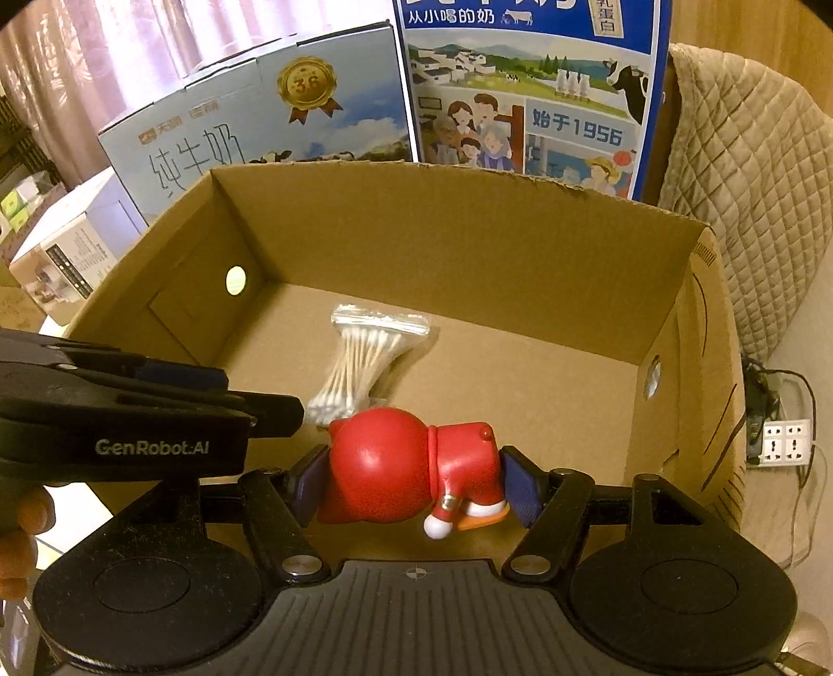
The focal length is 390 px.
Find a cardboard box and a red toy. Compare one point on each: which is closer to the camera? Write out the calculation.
Cardboard box: at (556, 294), depth ≈ 22.9 cm
Red toy: at (391, 466), depth ≈ 11.8 cm
Comparison: 11.8 < 22.9
Closer to the camera: red toy
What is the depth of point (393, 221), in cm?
23.3
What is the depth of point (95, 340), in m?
0.192
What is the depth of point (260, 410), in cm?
14.1
